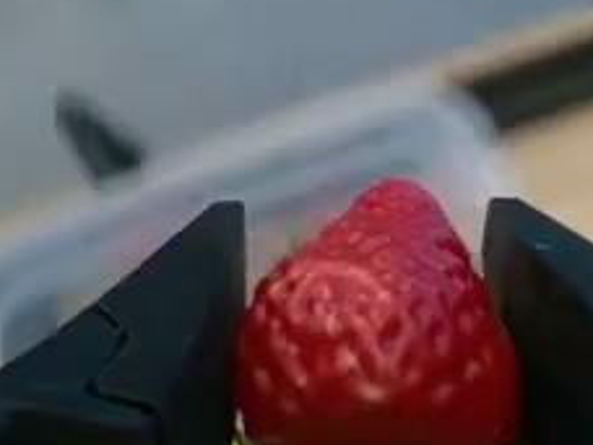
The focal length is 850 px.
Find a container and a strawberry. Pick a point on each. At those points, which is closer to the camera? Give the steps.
Container: pixel (401, 131), depth ≈ 24.4 cm
Strawberry: pixel (378, 373), depth ≈ 7.8 cm
Comparison: 7.8 < 24.4
Closer: strawberry
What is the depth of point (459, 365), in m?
0.081
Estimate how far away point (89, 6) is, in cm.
144.0
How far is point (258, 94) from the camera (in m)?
1.283
